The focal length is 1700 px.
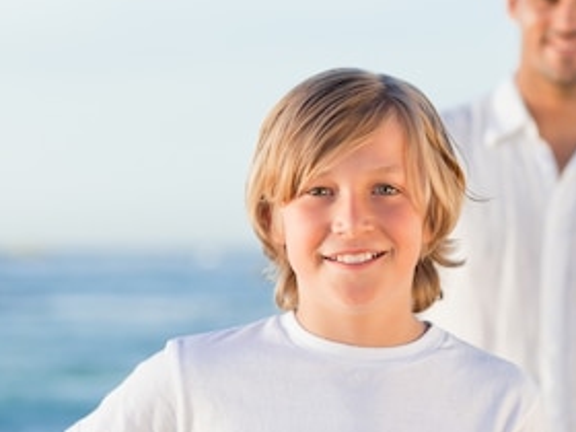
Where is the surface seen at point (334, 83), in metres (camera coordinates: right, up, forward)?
(0.06, 0.17, 2.17)

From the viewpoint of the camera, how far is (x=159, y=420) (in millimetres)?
2208

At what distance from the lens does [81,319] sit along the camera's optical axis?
1511 inches

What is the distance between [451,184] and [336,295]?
0.76 ft

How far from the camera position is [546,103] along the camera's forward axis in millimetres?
3723

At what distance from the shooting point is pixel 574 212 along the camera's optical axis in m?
3.63

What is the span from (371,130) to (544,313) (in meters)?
1.53

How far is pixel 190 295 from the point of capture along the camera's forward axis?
5321 cm

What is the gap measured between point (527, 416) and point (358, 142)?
16.7 inches

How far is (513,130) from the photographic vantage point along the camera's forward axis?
368 cm

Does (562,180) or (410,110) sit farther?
(562,180)

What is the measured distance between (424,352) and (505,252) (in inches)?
55.3

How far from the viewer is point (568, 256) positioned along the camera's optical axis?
3.60 metres

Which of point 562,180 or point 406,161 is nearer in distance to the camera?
point 406,161

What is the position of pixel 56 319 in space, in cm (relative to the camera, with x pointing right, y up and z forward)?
(-509, -228, 3753)

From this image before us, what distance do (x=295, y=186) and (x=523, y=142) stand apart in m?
1.60

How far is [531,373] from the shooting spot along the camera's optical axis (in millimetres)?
3576

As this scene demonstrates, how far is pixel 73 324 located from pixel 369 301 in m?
35.0

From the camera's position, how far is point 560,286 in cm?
358

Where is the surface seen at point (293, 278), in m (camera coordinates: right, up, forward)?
(0.01, -0.09, 2.34)

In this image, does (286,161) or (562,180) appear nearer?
(286,161)
